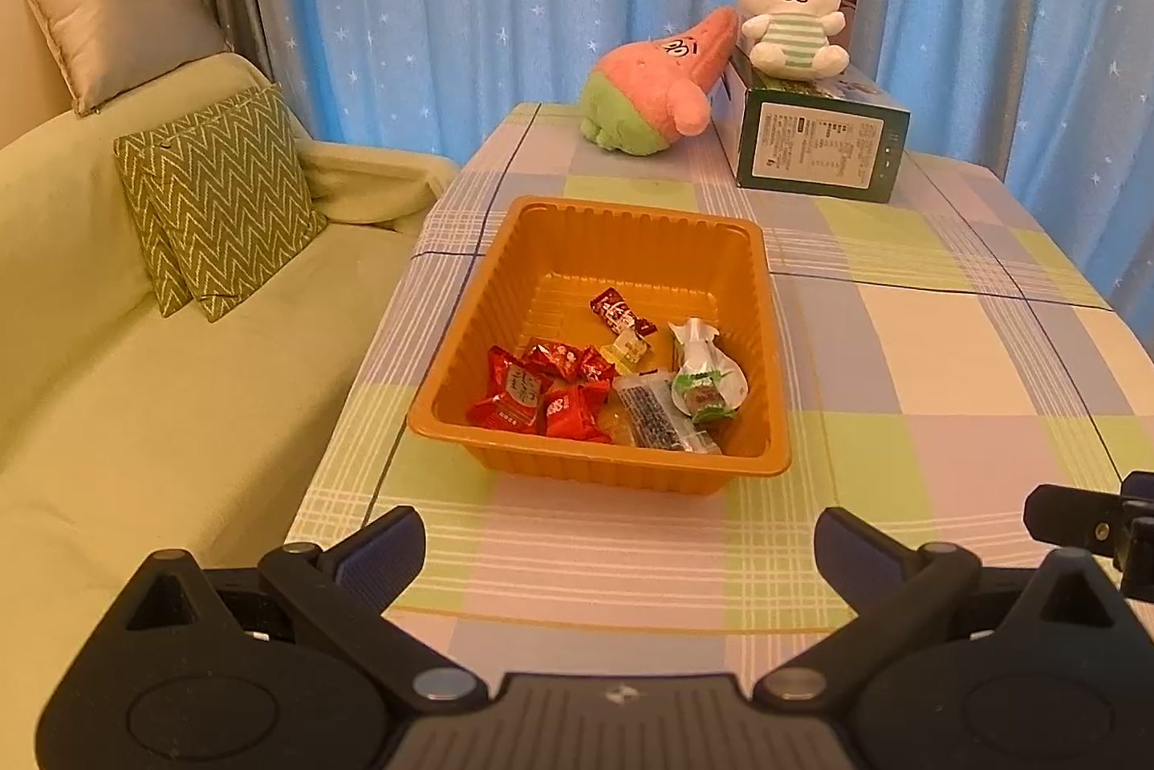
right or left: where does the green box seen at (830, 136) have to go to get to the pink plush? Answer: Left.
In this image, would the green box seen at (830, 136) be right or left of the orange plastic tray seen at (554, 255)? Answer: Right.
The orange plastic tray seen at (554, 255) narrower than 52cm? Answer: Yes.
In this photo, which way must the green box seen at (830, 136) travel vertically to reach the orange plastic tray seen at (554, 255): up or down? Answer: Down.
